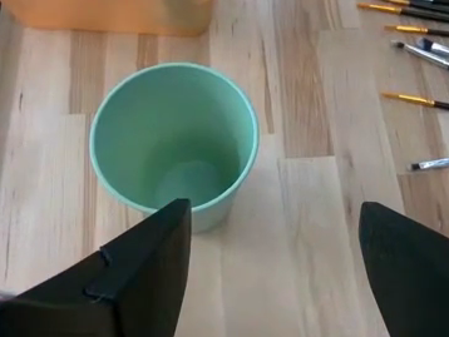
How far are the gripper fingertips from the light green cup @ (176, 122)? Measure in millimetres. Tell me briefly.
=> The distance separating the light green cup @ (176, 122) from the fingertips is 155mm.
